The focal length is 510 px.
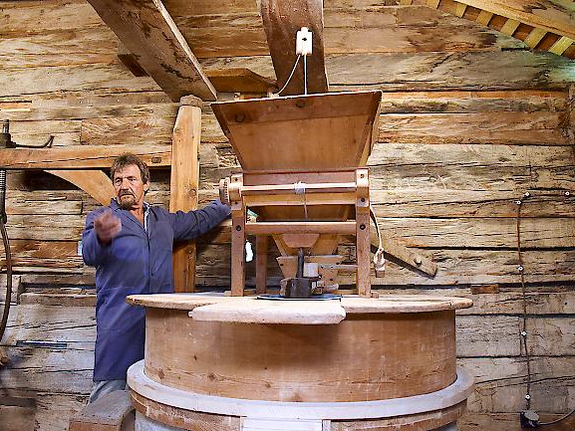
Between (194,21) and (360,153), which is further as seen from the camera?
(194,21)

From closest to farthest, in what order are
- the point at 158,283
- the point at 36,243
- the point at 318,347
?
the point at 318,347, the point at 158,283, the point at 36,243

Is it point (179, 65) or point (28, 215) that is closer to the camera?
point (179, 65)

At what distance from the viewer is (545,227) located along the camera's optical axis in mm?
3329

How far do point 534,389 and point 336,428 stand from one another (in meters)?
2.04

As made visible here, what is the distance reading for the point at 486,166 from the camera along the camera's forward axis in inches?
135

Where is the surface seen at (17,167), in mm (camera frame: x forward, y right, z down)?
(3504, -1857, -329)

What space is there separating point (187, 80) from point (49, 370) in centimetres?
220

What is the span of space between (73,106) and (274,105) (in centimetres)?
232

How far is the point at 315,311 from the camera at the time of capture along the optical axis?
1589 mm

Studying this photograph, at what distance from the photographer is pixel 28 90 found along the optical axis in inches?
154

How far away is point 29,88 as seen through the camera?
3.92 m

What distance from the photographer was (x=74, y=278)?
357 centimetres

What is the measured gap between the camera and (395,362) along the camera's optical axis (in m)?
1.85

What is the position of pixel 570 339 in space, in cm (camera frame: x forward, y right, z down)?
(321, 179, 79)

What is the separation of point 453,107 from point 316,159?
1.65 meters

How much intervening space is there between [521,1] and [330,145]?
1926 mm

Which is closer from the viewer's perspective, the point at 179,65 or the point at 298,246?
the point at 298,246

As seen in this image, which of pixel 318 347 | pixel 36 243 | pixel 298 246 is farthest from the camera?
pixel 36 243

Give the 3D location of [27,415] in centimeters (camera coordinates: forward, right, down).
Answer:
(349, -178, 137)

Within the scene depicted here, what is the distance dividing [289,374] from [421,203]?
196cm

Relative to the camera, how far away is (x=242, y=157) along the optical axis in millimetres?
2354

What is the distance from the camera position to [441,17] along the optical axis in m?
3.61
